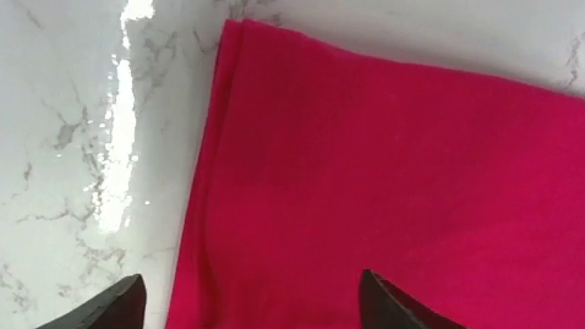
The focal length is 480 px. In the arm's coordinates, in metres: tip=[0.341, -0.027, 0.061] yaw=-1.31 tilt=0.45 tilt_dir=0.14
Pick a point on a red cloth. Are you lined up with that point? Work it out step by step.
Red cloth: at (484, 191)
Where the gripper would land: (243, 222)
Error right in the image ≈ 0.097 m
Error up in the image ≈ 0.011 m
Image right, in the arm's axes = (cos(yaw), sin(yaw)) = (cos(-1.31), sin(-1.31)) = (0.258, -0.966)
Image up, in the arm's axes = (-sin(yaw), cos(yaw)) = (0.966, 0.258)
Move = error right × image right + error up × image up = 0.097 × (0.258, -0.966) + 0.011 × (0.966, 0.258) = (0.036, -0.091) m
Target = tip + move = (0.341, -0.027) + (0.036, -0.091) = (0.377, -0.118) m
Length of the move = √(0.036² + (-0.091)²) = 0.098 m
Lined up (within 0.02 m)? 0.098 ≥ 0.02, so no
